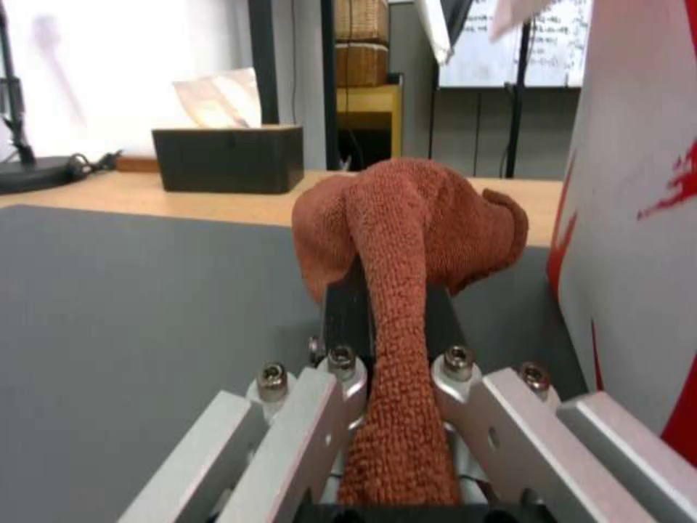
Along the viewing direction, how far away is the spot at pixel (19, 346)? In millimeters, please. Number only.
278
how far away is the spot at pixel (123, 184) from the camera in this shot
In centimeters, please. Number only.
65.8
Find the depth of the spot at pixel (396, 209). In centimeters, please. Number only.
12.6
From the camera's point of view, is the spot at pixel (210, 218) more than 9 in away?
yes
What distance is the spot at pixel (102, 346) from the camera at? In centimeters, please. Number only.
27.3
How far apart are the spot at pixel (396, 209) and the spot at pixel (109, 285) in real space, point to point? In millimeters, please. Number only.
343
